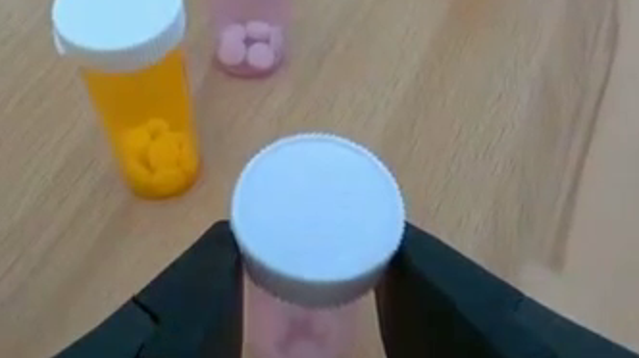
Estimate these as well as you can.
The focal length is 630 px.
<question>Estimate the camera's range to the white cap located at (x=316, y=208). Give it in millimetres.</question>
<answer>94</answer>
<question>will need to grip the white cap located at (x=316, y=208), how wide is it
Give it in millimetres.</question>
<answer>26</answer>
